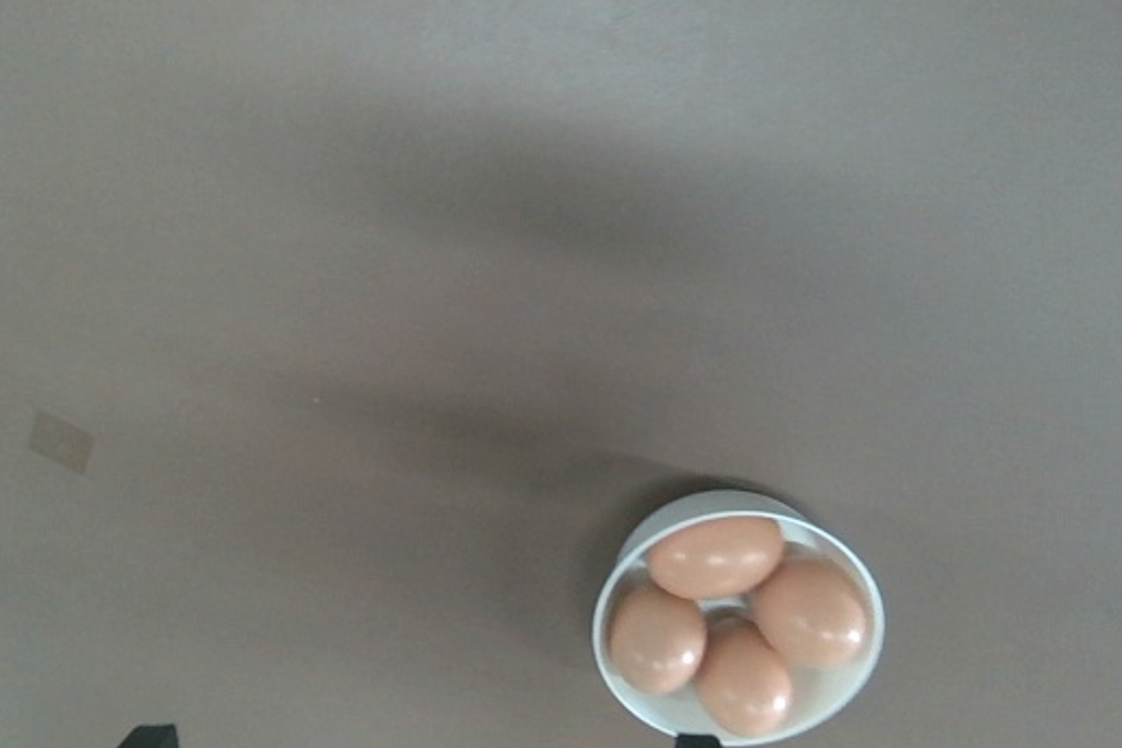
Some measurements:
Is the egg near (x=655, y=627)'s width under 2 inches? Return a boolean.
true
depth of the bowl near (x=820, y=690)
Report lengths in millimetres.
371 millimetres
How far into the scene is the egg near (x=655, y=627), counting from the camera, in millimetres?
360 millimetres
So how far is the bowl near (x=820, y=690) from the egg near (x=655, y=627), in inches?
3.2 inches
